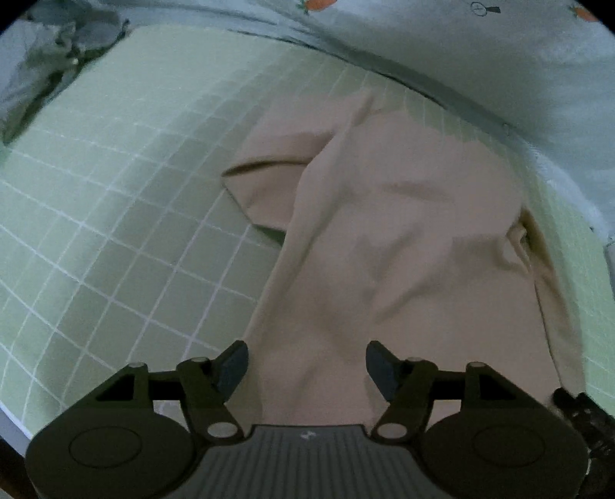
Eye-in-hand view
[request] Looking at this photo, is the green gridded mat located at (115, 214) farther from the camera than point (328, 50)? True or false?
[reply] False
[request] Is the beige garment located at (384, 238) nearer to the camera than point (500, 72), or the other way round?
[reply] The beige garment located at (384, 238)
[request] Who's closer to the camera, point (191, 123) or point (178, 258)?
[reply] Point (178, 258)
